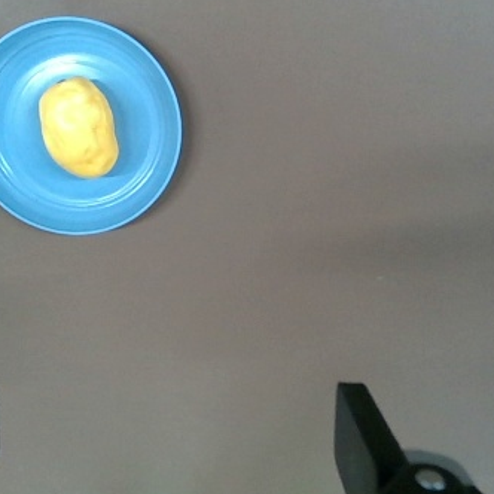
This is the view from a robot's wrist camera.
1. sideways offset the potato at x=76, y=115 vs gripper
10.0 centimeters left
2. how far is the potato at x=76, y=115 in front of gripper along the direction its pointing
33.9 centimeters
